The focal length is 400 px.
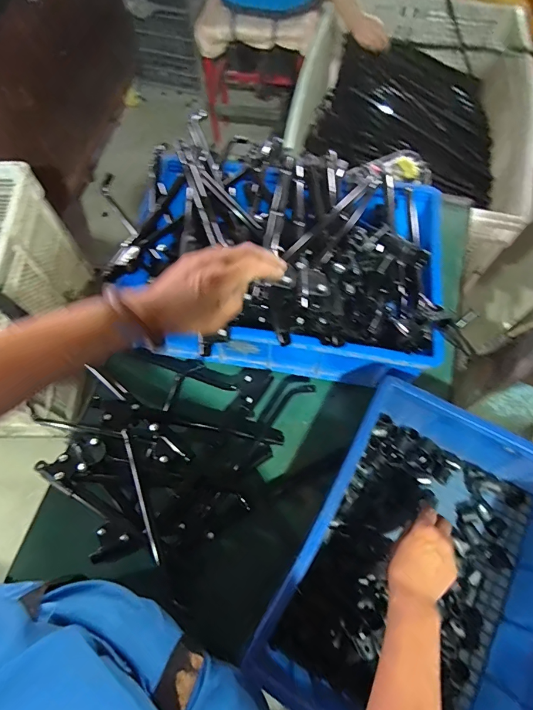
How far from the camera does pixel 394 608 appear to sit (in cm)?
44.8

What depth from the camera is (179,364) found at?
0.752 m

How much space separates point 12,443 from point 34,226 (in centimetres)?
74.7

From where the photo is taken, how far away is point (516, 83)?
1348 mm

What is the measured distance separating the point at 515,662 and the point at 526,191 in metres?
1.094

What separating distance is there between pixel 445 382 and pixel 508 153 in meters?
1.049

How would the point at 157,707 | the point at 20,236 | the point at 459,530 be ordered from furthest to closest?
the point at 20,236, the point at 459,530, the point at 157,707

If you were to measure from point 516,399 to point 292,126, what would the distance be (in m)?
1.016

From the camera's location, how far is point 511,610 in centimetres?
56.0

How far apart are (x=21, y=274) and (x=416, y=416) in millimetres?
1106

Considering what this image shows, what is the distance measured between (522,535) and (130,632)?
57.7 cm

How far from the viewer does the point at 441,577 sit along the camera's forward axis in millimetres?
493

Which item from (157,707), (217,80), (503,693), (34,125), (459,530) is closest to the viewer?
(157,707)

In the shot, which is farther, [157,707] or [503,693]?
[503,693]

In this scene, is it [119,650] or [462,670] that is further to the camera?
[462,670]

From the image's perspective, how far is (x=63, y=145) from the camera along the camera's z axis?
1.598 metres

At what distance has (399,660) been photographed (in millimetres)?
399

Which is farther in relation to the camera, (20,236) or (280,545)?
(20,236)

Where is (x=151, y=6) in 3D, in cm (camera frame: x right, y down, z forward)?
(-54.8, -165.9, 192.1)

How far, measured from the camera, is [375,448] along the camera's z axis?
2.176 feet

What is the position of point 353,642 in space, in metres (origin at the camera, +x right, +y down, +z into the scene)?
(0.117, 0.386, 0.543)

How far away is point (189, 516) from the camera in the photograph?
2.032 ft

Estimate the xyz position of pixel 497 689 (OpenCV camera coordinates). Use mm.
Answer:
(291, 421, 508)
